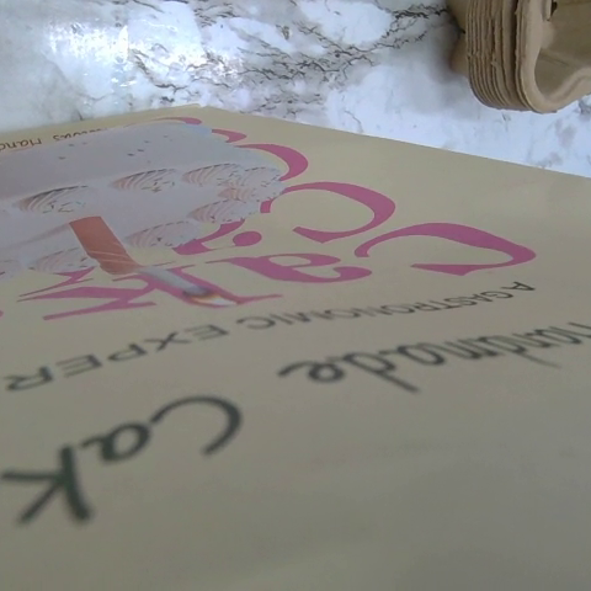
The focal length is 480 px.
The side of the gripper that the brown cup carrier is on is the right.
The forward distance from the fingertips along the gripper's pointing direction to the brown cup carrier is 20.7 centimeters.
